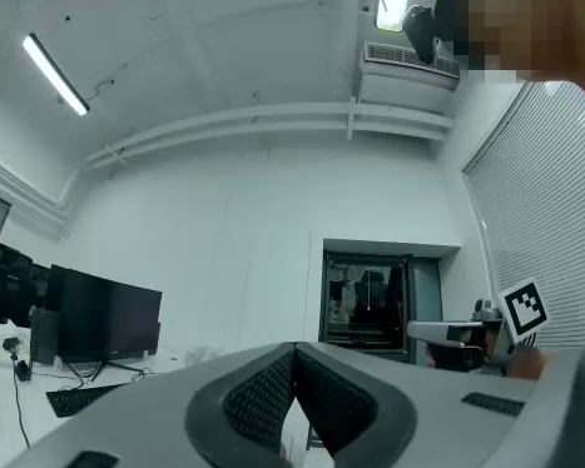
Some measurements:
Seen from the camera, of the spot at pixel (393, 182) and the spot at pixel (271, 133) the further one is the spot at pixel (271, 133).
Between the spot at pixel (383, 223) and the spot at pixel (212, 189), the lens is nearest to the spot at pixel (383, 223).
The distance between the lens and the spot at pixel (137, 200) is 2.00 metres.
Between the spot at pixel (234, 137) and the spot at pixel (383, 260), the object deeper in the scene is the spot at pixel (234, 137).
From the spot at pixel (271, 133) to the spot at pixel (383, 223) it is 1.60 metres.
